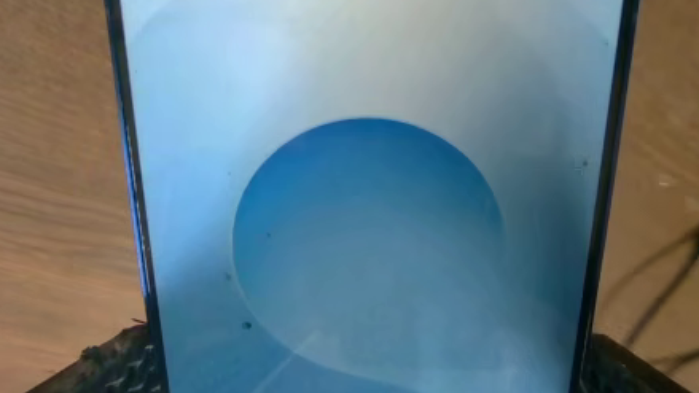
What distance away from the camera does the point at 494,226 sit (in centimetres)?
8.3

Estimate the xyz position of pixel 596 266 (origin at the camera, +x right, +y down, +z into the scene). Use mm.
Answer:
(41, 12, 84)

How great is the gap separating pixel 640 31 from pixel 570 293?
222 millimetres

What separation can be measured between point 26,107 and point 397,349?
19.6 centimetres

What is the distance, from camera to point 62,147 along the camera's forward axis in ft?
0.741

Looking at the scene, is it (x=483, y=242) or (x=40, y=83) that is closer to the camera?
(x=483, y=242)

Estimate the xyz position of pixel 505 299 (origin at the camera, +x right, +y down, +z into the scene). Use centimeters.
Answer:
(2.7, 1.8, 8.7)

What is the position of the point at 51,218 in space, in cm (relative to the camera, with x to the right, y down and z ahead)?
(-13.4, 1.0, 24.1)

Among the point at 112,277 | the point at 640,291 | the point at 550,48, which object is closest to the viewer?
the point at 550,48

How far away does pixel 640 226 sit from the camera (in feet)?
1.043

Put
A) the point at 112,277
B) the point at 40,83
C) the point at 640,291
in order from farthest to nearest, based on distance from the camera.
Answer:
the point at 640,291 → the point at 112,277 → the point at 40,83

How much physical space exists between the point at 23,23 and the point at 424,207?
190mm

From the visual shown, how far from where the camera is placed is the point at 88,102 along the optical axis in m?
0.218

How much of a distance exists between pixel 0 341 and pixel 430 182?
0.274 meters

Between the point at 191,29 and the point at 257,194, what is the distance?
2.7 cm

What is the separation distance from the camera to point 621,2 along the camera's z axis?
0.071 meters

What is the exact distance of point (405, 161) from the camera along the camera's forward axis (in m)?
0.082

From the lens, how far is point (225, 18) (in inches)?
3.06

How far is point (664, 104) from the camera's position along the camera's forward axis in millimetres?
275

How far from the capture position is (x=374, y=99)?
0.080 metres

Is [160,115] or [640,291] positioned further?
[640,291]
